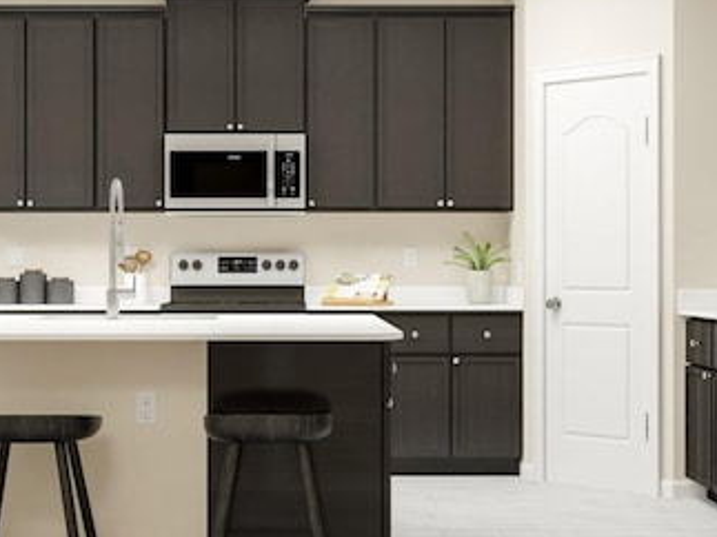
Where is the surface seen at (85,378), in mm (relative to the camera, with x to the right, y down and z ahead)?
(-870, 350, 4087)

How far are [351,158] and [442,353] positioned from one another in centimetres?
115

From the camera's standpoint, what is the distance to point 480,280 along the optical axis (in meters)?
6.90

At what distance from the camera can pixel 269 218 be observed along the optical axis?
7082 mm

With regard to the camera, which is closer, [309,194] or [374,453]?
[374,453]

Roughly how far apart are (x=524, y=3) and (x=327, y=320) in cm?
280

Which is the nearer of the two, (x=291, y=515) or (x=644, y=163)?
(x=291, y=515)

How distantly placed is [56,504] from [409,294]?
3350 mm

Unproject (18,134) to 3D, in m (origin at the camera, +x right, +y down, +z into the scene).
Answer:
(-1.80, -0.71, 6.76)

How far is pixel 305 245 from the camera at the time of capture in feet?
23.3

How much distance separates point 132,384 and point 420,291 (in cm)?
322

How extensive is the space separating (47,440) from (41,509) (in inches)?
17.1

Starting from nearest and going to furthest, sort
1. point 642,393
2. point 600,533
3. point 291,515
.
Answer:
point 291,515
point 600,533
point 642,393

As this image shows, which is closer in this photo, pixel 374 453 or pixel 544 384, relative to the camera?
pixel 374 453

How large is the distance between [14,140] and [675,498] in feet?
12.4

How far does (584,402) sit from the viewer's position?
6.34 meters

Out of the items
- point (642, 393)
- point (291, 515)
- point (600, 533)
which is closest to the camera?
point (291, 515)

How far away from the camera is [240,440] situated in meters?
3.73

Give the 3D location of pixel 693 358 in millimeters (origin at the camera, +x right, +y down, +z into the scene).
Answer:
(1514, 407, 5937)

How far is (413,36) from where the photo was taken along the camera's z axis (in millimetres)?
6835

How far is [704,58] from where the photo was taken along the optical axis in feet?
20.0

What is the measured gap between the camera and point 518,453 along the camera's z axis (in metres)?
6.56

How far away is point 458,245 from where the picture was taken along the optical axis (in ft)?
23.5
